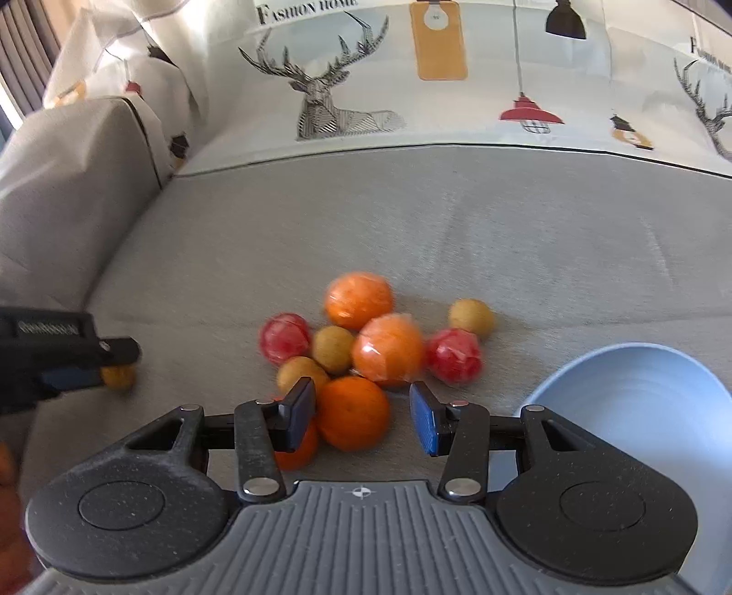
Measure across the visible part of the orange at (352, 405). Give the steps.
Physical size ≈ 3.8 cm
Endpoints: (352, 376), (352, 451)
Size in the image = 451 - 376 = 75 px
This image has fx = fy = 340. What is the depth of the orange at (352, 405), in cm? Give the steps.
Distance = focal length * physical size / size in the image = 340 * 3.8 / 75 = 17.2 cm
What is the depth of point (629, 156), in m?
0.269
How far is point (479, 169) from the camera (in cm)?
28.2
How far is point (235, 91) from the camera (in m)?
0.375
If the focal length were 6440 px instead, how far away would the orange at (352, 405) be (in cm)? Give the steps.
Distance = focal length * physical size / size in the image = 6440 * 3.8 / 75 = 326.3 cm
